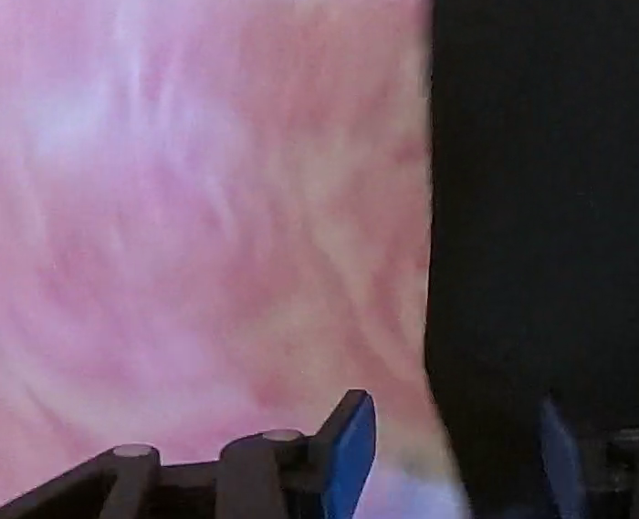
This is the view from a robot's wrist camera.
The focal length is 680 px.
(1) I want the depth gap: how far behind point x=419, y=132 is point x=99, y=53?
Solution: Estimated 3.9 centimetres.
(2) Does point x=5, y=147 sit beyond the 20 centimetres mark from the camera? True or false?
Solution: true
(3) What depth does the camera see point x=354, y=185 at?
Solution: It's about 23.3 centimetres away.
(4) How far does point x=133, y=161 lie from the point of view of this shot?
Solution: About 24.6 centimetres.
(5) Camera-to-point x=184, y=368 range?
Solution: Roughly 20.3 centimetres from the viewpoint.
